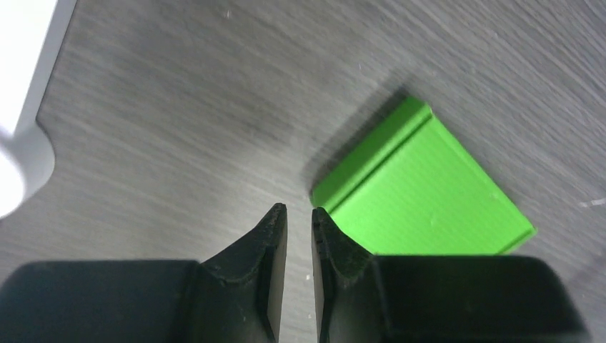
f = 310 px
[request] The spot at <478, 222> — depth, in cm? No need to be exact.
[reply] 20 cm
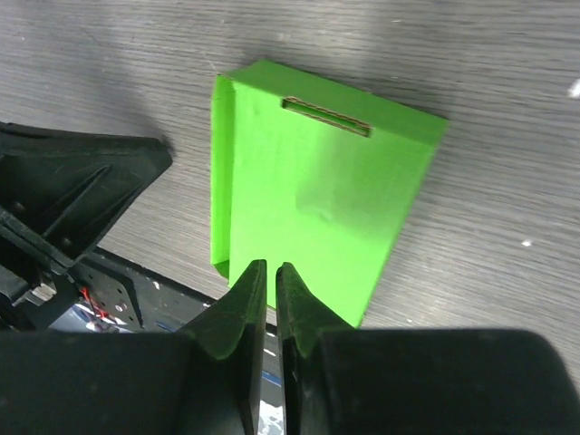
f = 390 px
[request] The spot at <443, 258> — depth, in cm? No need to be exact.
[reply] 18 cm
